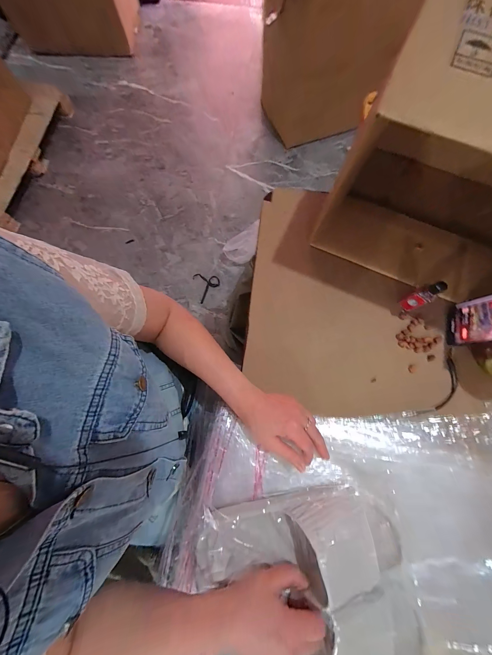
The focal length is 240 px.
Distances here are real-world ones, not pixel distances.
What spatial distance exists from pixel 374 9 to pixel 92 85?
68.50 inches

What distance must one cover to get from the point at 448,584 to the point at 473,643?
0.190ft

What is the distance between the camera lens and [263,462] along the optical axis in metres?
0.39

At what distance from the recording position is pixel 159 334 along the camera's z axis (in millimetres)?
404

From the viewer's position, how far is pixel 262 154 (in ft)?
4.48

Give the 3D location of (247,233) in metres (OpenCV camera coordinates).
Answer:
(0.006, -0.438, 1.139)

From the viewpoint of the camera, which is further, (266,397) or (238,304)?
(238,304)

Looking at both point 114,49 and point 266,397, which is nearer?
point 266,397

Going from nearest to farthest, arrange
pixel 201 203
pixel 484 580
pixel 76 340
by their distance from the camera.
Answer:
pixel 76 340 < pixel 484 580 < pixel 201 203

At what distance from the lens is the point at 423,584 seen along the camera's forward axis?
0.35 m

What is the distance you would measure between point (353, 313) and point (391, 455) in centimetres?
24.6

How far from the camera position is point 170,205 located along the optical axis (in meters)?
1.32

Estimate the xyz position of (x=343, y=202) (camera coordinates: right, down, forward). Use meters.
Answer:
(0.185, -0.236, 0.461)

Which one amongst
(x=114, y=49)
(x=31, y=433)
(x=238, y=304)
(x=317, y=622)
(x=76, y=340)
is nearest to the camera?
(x=31, y=433)

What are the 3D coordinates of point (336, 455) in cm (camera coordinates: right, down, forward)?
(14.4, 20.4, 38.7)

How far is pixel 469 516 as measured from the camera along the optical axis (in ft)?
1.16

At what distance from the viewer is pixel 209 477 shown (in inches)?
15.32

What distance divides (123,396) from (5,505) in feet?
0.34

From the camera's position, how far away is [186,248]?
1255 millimetres

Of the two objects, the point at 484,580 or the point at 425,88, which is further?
the point at 484,580

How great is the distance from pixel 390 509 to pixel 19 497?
1.426ft

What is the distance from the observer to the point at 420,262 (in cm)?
44.5

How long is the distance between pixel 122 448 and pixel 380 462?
36.7 cm
